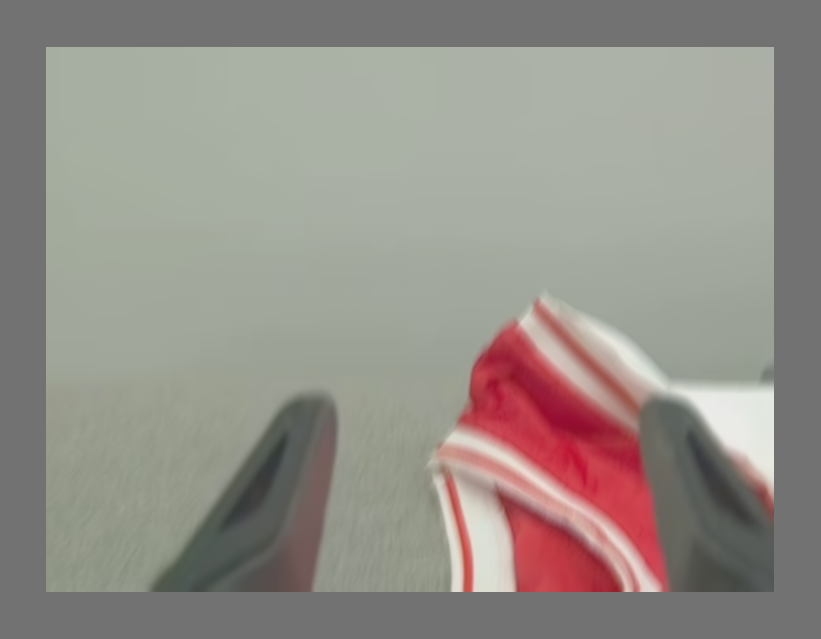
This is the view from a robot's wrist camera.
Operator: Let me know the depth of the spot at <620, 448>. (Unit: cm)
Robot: 30.4 cm.
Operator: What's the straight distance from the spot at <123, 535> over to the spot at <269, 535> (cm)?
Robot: 26.1 cm.
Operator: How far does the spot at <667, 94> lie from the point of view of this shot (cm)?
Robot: 61.5 cm.
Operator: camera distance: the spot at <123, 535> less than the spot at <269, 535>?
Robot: No.
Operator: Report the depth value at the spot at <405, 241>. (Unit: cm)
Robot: 69.5 cm.
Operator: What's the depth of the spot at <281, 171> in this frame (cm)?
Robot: 68.8 cm.
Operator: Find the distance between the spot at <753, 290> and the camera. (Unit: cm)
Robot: 66.5 cm.
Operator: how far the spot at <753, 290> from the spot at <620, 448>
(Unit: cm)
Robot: 42.8 cm.
